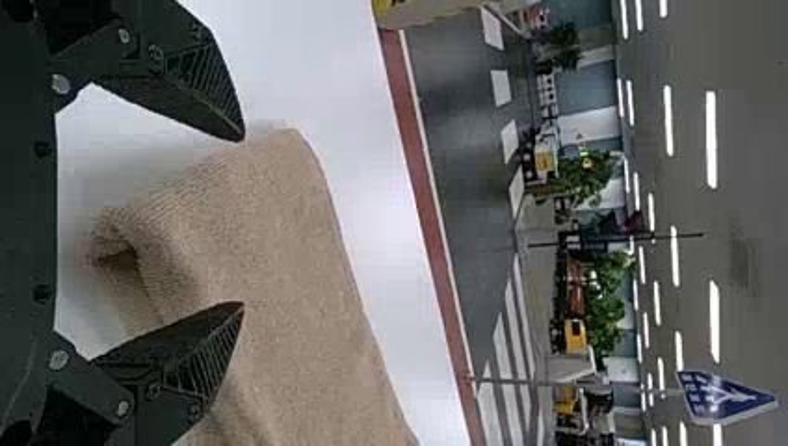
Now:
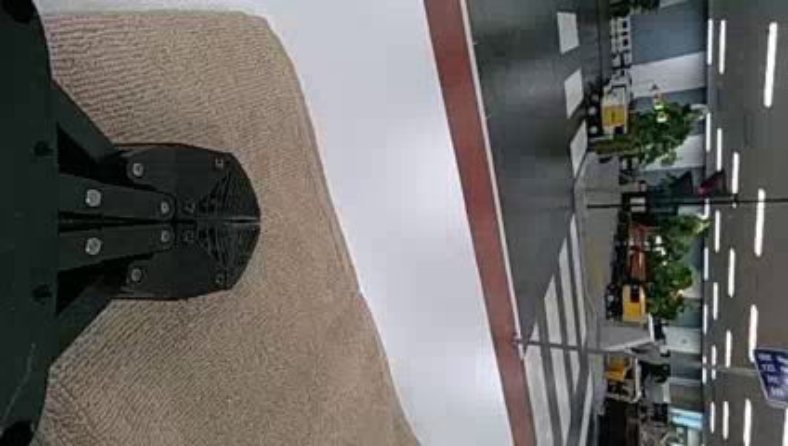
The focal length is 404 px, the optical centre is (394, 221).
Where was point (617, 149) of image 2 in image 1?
[551, 192]
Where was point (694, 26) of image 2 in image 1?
[608, 83]
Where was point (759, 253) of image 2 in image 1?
[677, 284]
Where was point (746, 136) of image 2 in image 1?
[657, 180]
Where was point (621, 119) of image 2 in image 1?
[552, 165]
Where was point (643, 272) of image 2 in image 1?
[582, 306]
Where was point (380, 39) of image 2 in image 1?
[364, 130]
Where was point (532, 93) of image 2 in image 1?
[473, 143]
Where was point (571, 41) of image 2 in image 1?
[505, 96]
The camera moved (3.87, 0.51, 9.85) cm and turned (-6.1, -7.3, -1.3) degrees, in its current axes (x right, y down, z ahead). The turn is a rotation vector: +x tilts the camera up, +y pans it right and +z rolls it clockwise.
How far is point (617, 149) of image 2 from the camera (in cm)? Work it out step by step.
In image 1: (551, 192)
Lens distortion: small
Without the rotation = (551, 192) rotated by (6.1, 7.3, 1.3) degrees = (618, 150)
Disparity in x = 618 - 617 = 1 px, too small to triangulate
Depth ≈ 782.1 cm
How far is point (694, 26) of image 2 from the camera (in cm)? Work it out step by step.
In image 1: (608, 83)
Lens distortion: small
Without the rotation = (608, 83) rotated by (6.1, 7.3, 1.3) degrees = (695, 25)
Disparity in x = 695 - 694 = 1 px, too small to triangulate
Depth ≈ 1163.8 cm
